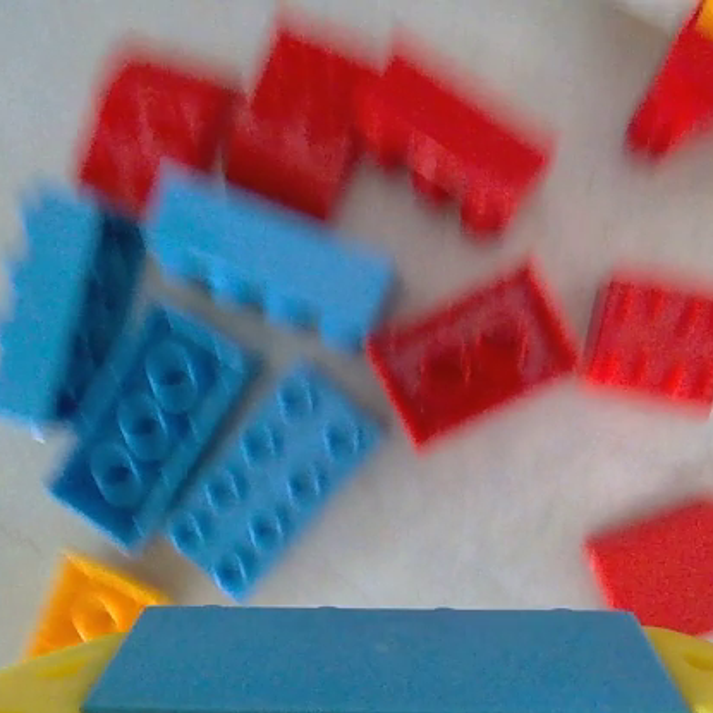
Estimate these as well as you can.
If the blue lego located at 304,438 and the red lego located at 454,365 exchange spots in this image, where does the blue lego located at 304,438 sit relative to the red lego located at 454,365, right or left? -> right
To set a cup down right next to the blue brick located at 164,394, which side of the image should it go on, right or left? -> left
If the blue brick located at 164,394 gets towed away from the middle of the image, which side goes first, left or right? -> left
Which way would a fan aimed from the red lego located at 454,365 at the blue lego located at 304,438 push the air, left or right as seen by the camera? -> left
